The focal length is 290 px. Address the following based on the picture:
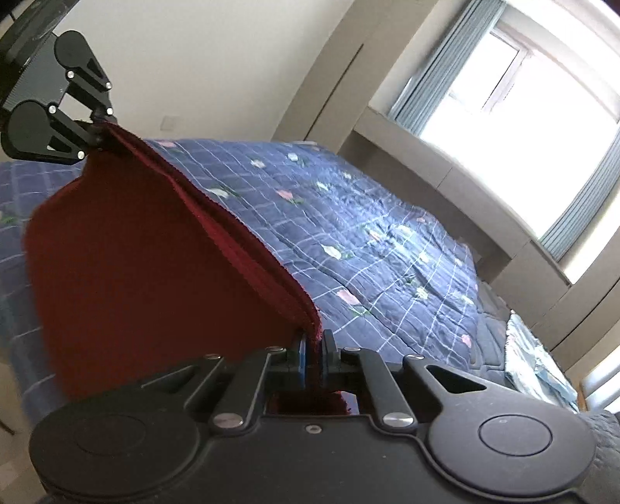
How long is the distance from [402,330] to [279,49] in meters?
1.811

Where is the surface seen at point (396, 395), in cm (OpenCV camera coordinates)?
(2.1, 3.3, 6.7)

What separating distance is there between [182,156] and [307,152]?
65.9 cm

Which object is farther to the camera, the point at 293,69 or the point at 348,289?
the point at 293,69

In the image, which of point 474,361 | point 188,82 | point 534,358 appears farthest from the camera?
point 188,82

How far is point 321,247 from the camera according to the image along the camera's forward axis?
2.144 feet

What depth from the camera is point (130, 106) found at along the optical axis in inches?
40.87

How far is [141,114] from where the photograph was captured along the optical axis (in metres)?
1.130

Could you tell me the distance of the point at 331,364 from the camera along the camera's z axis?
102 mm

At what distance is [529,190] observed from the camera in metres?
1.789

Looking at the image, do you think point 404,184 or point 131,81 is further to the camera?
point 404,184

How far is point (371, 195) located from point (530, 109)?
188.3 cm

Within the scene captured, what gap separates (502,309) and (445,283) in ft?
1.868

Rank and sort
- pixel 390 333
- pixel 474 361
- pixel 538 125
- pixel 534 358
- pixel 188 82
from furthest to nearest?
1. pixel 538 125
2. pixel 188 82
3. pixel 534 358
4. pixel 474 361
5. pixel 390 333

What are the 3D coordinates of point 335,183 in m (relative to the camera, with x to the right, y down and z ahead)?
(0.079, -0.314, 1.065)

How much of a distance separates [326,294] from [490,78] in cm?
249.4

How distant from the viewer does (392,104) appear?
6.502ft

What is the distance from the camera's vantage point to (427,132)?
208.9cm

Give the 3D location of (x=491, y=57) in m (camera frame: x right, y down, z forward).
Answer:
(1.508, -1.788, 1.631)

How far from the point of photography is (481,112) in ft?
6.057

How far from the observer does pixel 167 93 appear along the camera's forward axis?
1163 mm

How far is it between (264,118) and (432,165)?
3.987 feet
